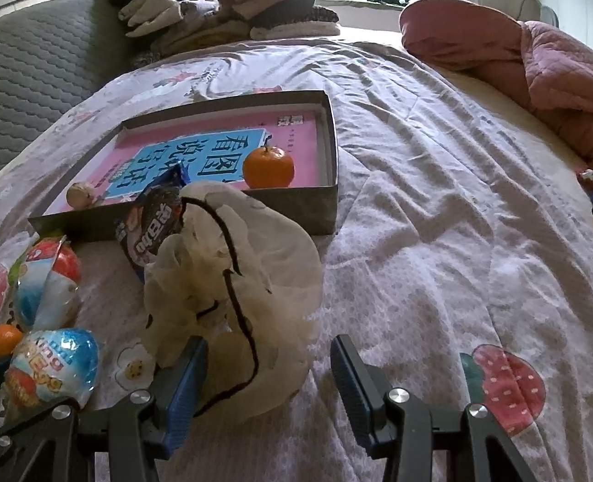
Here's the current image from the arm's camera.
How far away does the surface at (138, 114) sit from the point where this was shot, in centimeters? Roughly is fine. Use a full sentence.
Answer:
The surface at (138, 114) has a depth from the camera of 41 cm.
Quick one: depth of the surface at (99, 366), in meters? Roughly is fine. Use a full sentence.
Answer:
The range from the camera to the surface at (99, 366) is 0.12 m.
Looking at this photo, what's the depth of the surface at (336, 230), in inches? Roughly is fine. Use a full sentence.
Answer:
From where the picture was taken, the surface at (336, 230) is about 7 in away.
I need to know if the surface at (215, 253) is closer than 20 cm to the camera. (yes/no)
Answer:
Yes
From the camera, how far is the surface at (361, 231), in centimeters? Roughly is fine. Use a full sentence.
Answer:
The surface at (361, 231) has a depth from the camera of 18 cm.
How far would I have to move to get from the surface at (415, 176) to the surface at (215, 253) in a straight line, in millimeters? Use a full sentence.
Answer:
The surface at (415, 176) and the surface at (215, 253) sit about 190 mm from each other.
